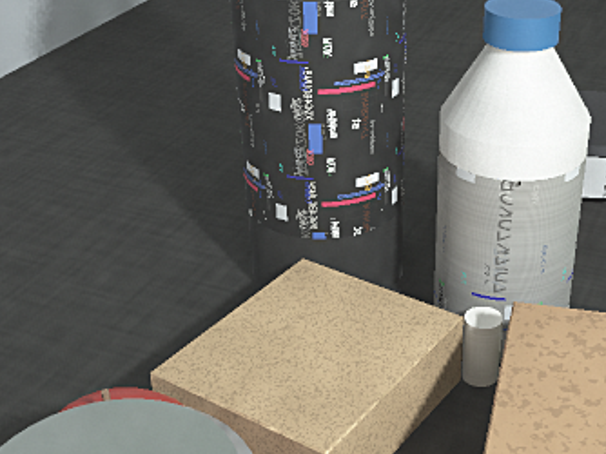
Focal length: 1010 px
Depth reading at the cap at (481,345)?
41.6 centimetres

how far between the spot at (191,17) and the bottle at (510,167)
50.8 centimetres

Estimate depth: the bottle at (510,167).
39.5 centimetres

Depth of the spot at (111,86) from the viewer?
72.8 centimetres

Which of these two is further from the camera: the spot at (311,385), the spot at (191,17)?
The spot at (191,17)

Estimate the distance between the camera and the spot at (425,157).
61.6 centimetres

